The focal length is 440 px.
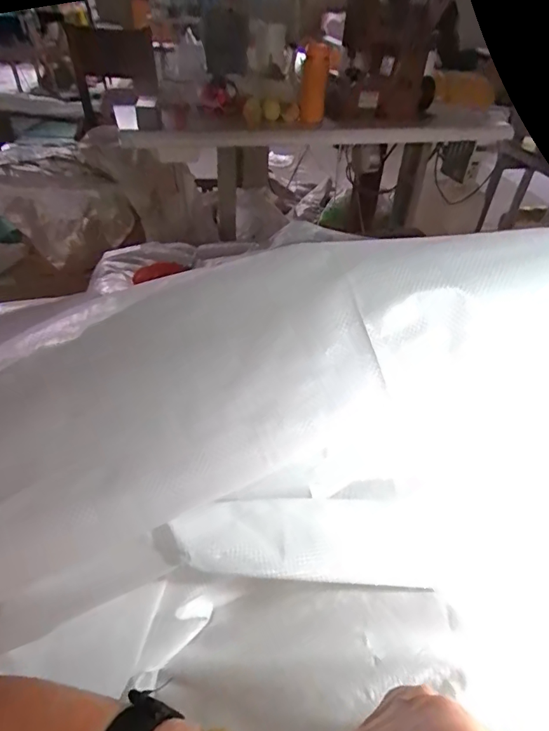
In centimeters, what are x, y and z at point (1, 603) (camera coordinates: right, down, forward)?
(-16.2, 14.2, 26.2)

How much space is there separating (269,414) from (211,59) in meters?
1.540

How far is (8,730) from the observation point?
21.3 cm

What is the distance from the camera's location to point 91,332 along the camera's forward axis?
0.291 m

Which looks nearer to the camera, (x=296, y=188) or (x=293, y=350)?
(x=293, y=350)

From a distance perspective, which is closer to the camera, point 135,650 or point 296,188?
point 135,650

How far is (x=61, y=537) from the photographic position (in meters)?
0.263

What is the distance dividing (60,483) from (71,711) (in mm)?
114

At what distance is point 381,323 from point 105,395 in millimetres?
179

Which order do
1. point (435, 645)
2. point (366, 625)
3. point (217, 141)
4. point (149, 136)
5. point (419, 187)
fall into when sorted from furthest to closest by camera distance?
point (419, 187) → point (217, 141) → point (149, 136) → point (366, 625) → point (435, 645)

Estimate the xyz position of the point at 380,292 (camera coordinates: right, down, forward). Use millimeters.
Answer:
(67, -46, 276)

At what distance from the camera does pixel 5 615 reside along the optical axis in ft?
0.866

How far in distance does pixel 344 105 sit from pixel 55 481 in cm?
141.2

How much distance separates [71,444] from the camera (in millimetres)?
270

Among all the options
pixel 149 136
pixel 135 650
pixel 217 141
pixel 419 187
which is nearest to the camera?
pixel 135 650

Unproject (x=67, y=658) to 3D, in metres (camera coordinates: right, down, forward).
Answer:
(-0.136, 0.194, 0.290)

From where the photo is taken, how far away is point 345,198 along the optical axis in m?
2.296

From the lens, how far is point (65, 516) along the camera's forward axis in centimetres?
26.1

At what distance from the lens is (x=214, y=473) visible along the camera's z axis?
26.8cm

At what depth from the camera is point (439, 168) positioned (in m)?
1.569

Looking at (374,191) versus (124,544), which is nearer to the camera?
(124,544)

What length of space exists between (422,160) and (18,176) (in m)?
1.433

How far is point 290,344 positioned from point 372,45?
53.28 inches
